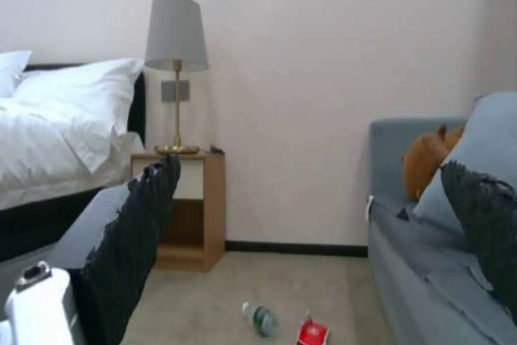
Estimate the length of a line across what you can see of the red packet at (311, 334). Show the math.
Actual span ≈ 9.1 cm
Endpoints: (299, 329), (326, 341)
Span in the image = √((326 − 299)² + (341 − 329)²) = 30 px
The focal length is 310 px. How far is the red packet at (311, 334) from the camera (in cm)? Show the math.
Distance = focal length × actual span ÷ span in the image = 310 × 9.1 ÷ 30 = 94.0 cm
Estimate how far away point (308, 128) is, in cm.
179.9
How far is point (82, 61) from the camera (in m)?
1.98
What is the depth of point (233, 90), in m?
1.85
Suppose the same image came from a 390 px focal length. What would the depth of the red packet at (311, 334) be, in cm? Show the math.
Distance = focal length × actual span ÷ span in the image = 390 × 9.1 ÷ 30 = 118.3 cm
